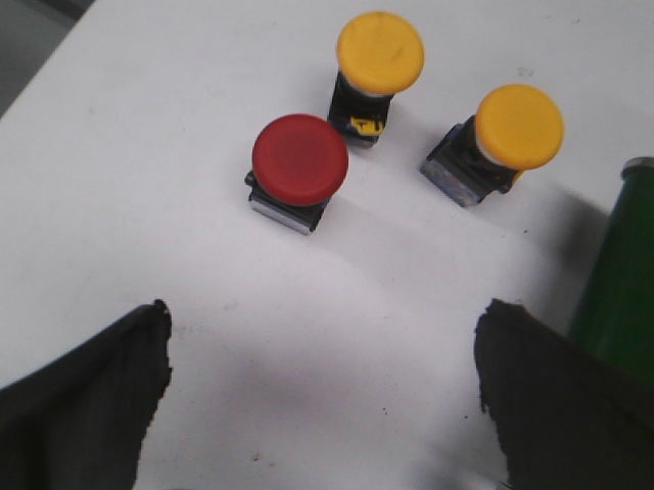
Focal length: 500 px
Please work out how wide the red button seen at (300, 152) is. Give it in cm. Measured across, the red button seen at (300, 152) comes to 3.7 cm.
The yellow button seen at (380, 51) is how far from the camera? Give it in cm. Measured from the camera, the yellow button seen at (380, 51) is 21.0 cm away.
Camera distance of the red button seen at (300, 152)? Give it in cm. The camera depth at the red button seen at (300, 152) is 19.6 cm.
